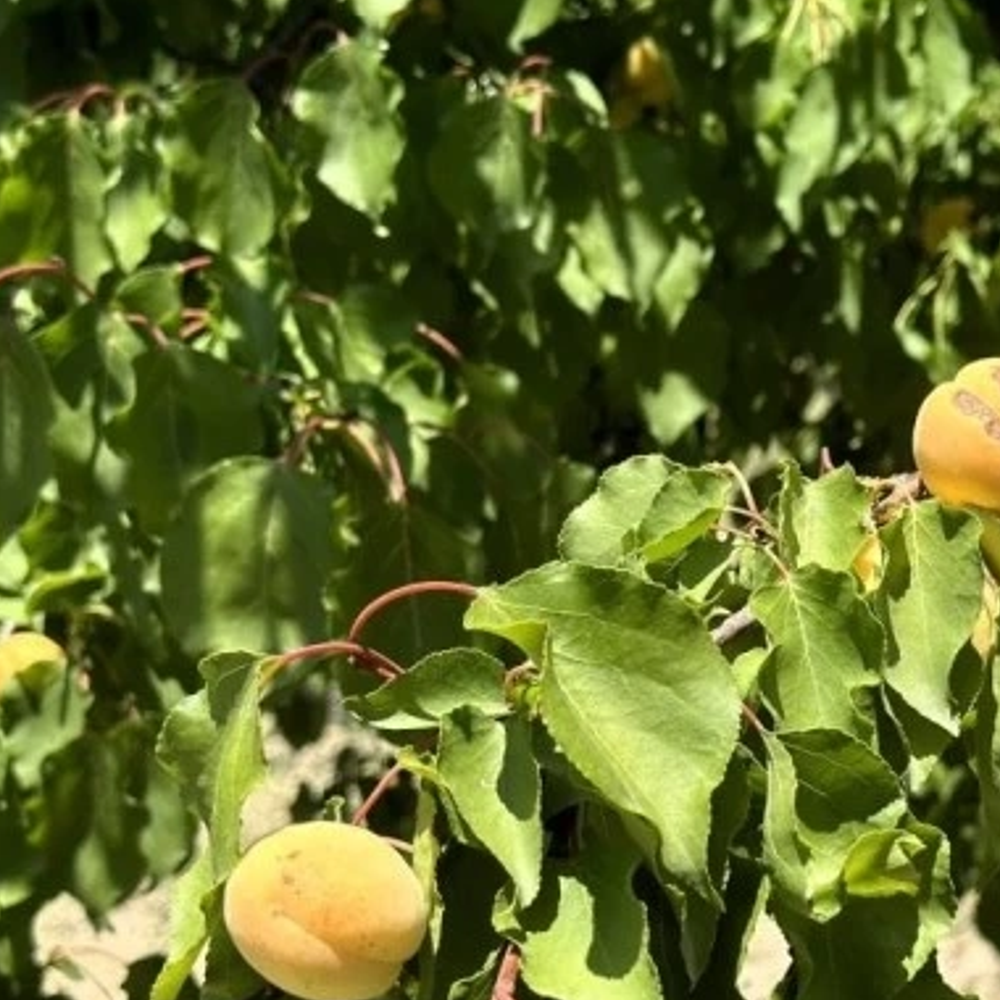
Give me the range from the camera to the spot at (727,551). 902 mm
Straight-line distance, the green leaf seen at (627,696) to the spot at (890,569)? 83 mm
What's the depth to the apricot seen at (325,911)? 788 mm
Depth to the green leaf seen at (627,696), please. 800 mm
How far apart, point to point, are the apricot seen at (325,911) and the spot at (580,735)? 68 mm
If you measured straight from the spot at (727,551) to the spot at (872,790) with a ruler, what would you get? 117 mm
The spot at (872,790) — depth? 807 mm
